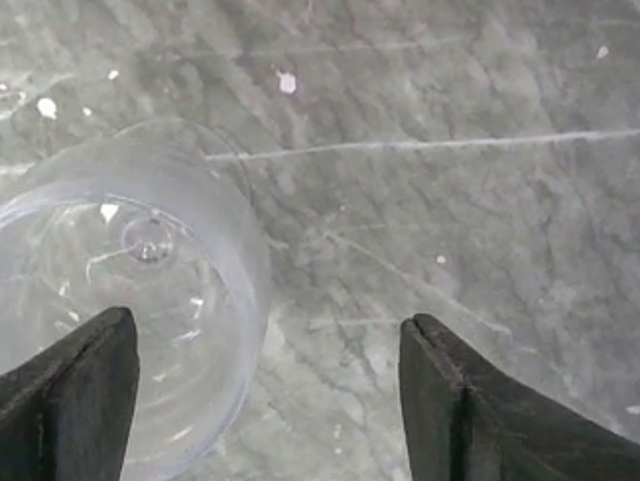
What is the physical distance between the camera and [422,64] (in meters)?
0.313

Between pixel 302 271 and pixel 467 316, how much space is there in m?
0.075

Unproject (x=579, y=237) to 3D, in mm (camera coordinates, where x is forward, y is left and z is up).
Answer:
(336, -112, 1)

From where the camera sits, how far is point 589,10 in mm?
317

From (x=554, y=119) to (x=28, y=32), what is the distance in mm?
214

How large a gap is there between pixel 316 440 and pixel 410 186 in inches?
4.65

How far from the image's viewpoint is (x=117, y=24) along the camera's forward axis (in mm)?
295

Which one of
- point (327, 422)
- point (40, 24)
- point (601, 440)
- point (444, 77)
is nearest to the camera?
point (601, 440)

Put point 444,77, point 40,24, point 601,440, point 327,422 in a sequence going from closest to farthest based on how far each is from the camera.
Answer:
point 601,440 → point 40,24 → point 444,77 → point 327,422

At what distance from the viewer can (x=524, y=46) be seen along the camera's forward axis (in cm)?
31.6

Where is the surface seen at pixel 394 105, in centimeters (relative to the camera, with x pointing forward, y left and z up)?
(31.5, -3.0, 5.5)

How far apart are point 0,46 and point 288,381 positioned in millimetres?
178

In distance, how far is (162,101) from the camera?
0.303 metres

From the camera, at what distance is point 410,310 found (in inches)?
13.12

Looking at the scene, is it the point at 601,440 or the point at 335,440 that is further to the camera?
the point at 335,440

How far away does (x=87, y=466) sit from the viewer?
0.361 ft

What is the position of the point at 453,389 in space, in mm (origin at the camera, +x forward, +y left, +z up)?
(105, -18, -20)

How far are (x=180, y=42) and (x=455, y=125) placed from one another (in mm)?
116

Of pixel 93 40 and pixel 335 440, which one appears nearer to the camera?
pixel 93 40

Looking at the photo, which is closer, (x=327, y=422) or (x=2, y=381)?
(x=2, y=381)

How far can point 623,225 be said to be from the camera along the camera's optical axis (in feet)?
1.107

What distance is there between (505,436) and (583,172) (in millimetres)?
266

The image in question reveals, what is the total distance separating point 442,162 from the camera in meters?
0.322
